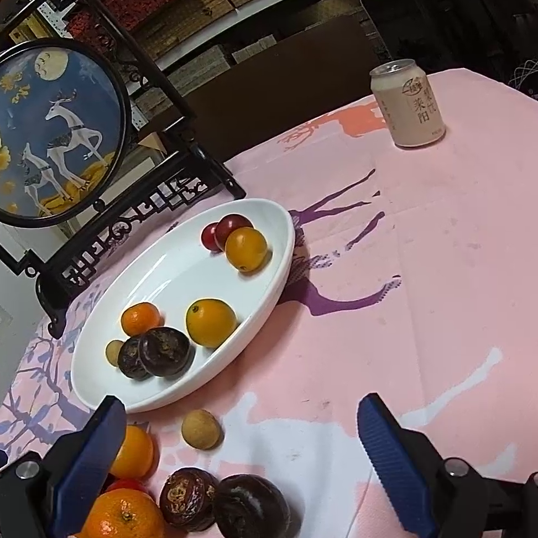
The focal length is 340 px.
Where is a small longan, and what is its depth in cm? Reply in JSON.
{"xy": [200, 430], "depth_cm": 20.0}
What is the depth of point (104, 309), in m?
0.380
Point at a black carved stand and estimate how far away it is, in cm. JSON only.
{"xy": [45, 130], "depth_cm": 39.8}
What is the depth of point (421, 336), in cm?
17.3
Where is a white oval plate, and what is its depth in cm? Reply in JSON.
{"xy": [201, 270], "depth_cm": 35.7}
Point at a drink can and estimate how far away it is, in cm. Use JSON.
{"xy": [408, 104], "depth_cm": 26.5}
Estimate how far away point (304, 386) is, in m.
0.199
